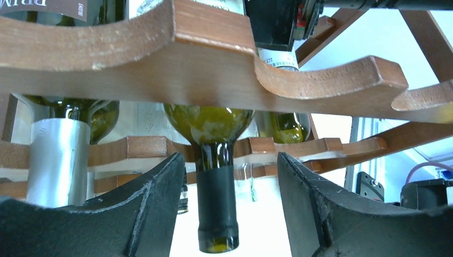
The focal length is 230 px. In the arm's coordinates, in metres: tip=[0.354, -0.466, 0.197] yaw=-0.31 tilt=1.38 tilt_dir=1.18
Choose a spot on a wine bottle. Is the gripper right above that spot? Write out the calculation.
Wine bottle: at (216, 187)
Where the gripper would land: (224, 163)
Error right in the picture ≈ -0.004 m
Error up in the picture ≈ -0.016 m
Picture right, in the arm's axes = (cos(yaw), sin(yaw)) = (cos(-0.31), sin(-0.31)) = (0.952, -0.305)
Picture up, in the arm's axes = (-sin(yaw), cos(yaw)) = (0.305, 0.952)
Move = error right × picture right + error up × picture up = -0.004 × (0.952, -0.305) + (-0.016) × (0.305, 0.952) = (-0.009, -0.014) m
New position = tip + move = (0.354, -0.466) + (-0.009, -0.014) = (0.345, -0.480) m
Distance to move = √((-0.009)² + (-0.014)²) = 0.017 m
Lined up (within 0.02 m)? 0.017 < 0.02, so yes
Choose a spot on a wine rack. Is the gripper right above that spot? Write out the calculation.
Wine rack: at (213, 75)
Where the gripper would land: (224, 163)
Error right in the picture ≈ -0.037 m
Error up in the picture ≈ 0.000 m
Picture right, in the arm's axes = (cos(yaw), sin(yaw)) = (cos(-0.31), sin(-0.31)) = (0.952, -0.305)
Picture up, in the arm's axes = (-sin(yaw), cos(yaw)) = (0.305, 0.952)
Move = error right × picture right + error up × picture up = -0.037 × (0.952, -0.305) + 0.000 × (0.305, 0.952) = (-0.035, 0.011) m
New position = tip + move = (0.354, -0.466) + (-0.035, 0.011) = (0.319, -0.455) m
Distance to move = √((-0.035)² + 0.011²) = 0.037 m
Lined up (within 0.02 m)? 0.037 ≥ 0.02, so no
